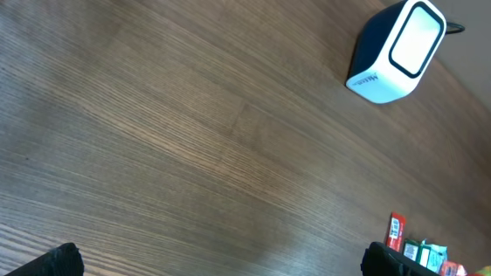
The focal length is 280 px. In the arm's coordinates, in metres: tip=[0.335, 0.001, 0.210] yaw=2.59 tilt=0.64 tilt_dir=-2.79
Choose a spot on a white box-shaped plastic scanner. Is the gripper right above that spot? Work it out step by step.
White box-shaped plastic scanner: at (403, 33)
Spot straight below the gripper: (134, 194)
Gap right in the image ≈ 0.325 m
Gap up in the image ≈ 0.209 m
Image right, in the arm's axes = (cos(yaw), sin(yaw)) = (cos(2.59), sin(2.59)) = (-0.852, 0.524)
Image up, in the arm's axes = (-sin(yaw), cos(yaw)) = (-0.524, -0.852)
Move = gap right * image right + gap up * image up = 0.325 * (-0.852, 0.524) + 0.209 * (-0.524, -0.852) = (-0.386, -0.008) m
Goal = tip + move = (0.335, 0.001) + (-0.386, -0.008) = (-0.051, -0.007) m
Distance to move = sqrt((-0.386)^2 + (-0.008)^2) = 0.386 m
Lined up (within 0.02 m)? 0.386 >= 0.02, so no
